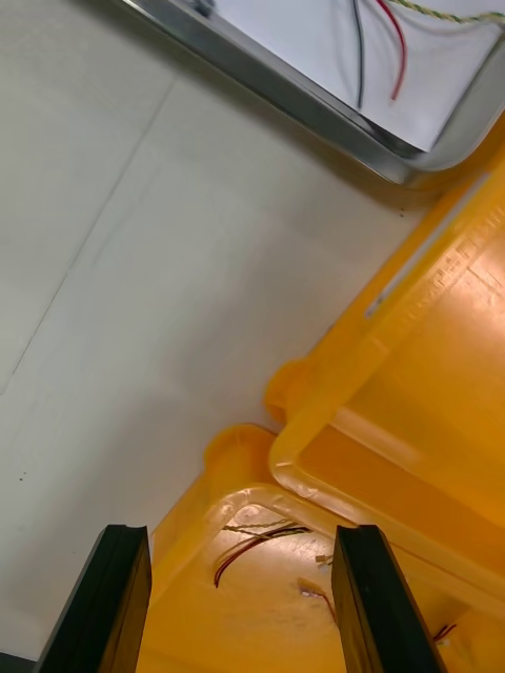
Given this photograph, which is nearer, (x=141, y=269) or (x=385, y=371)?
(x=141, y=269)

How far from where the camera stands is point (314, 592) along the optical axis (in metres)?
0.352

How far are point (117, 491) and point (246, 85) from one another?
26.3 centimetres

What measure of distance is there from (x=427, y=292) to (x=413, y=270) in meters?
0.012

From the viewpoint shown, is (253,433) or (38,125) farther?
(253,433)

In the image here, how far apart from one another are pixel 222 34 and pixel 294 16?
0.121 feet

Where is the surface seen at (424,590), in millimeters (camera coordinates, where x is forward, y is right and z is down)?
(369, 163, 229)

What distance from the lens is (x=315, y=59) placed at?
207mm

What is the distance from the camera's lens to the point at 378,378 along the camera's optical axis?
11.01 inches

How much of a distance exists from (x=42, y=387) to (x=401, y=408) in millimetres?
239

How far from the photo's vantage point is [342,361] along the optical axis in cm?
20.4

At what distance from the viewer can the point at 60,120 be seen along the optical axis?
205 millimetres

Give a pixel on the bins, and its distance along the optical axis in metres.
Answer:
(420, 347), 0.274 metres

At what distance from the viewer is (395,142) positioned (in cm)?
22.4

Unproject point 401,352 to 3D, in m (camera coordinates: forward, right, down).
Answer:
(0.274, 0.105, 0.011)

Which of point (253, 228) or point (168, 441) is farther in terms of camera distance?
point (168, 441)

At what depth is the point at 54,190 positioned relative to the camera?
0.216 m

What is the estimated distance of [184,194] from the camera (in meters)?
0.224
